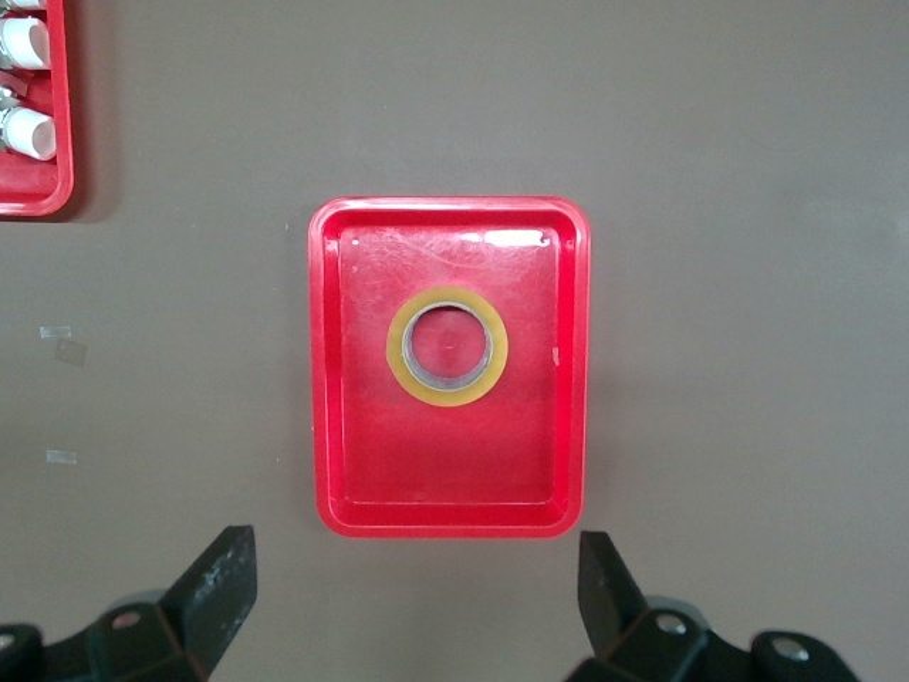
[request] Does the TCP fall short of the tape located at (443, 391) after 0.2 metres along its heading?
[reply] yep
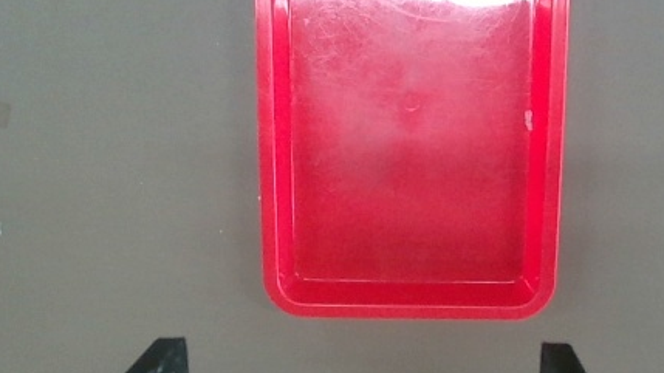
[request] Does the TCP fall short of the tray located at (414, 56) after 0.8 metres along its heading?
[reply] nope
